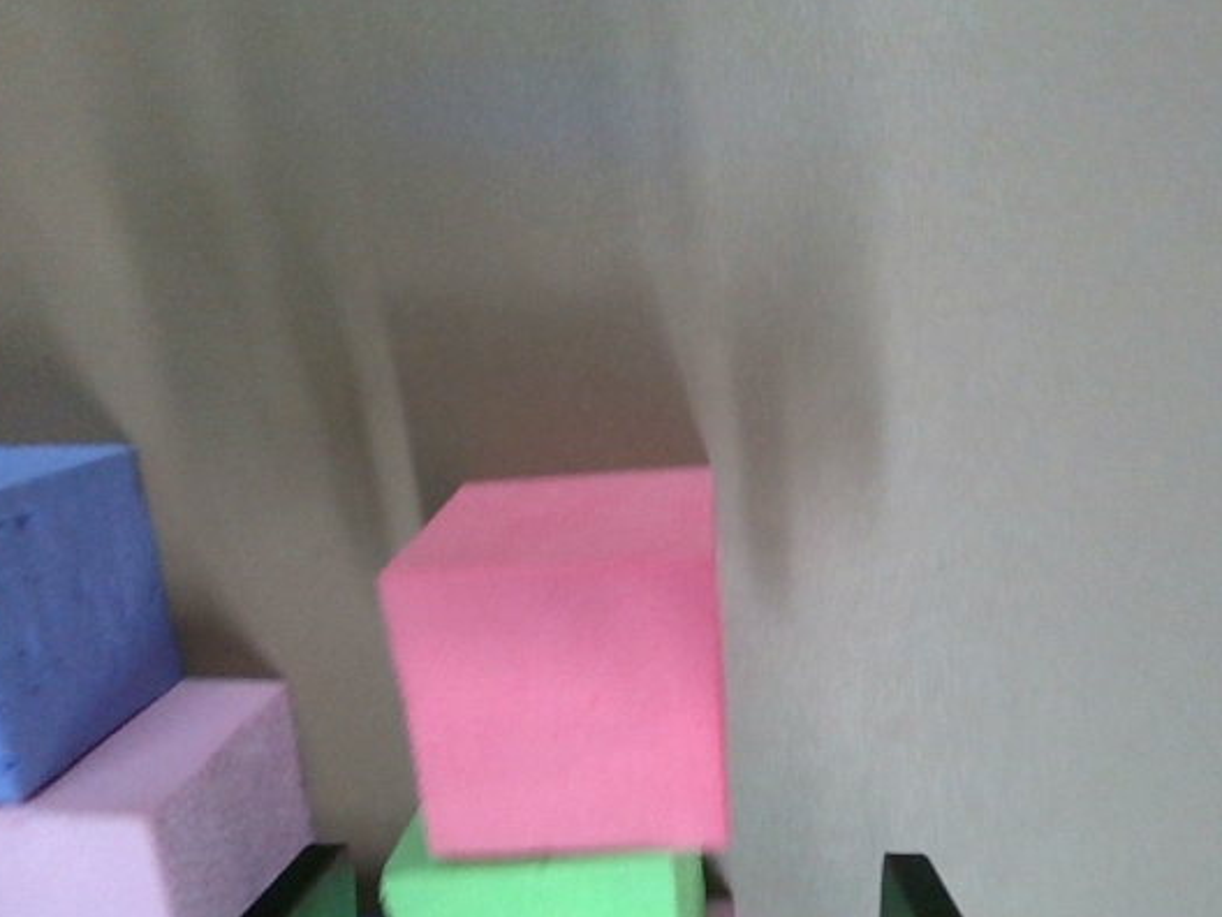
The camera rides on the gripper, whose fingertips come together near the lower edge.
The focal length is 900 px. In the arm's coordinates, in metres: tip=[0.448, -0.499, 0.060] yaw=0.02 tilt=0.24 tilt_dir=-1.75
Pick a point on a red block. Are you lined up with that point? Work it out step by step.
Red block: pixel (558, 661)
Going straight down, the gripper lands at: (623, 871)
Offset right in the picture ≈ -0.010 m
Offset up in the picture ≈ 0.045 m
Picture right, in the arm's axes = (cos(yaw), sin(yaw)) = (cos(0.02), sin(0.02)) = (1.000, 0.020)
Picture up, in the arm's axes = (-sin(yaw), cos(yaw)) = (-0.020, 1.000)
Move = offset right · picture right + offset up · picture up = -0.010 · (1.000, 0.020) + 0.045 · (-0.020, 1.000) = (-0.011, 0.045) m
Goal = tip + move = (0.448, -0.499) + (-0.011, 0.045) = (0.437, -0.454) m
Distance to move = √((-0.011)² + 0.045²) = 0.046 m
Lined up (within 0.02 m)? 0.046 ≥ 0.02, so no
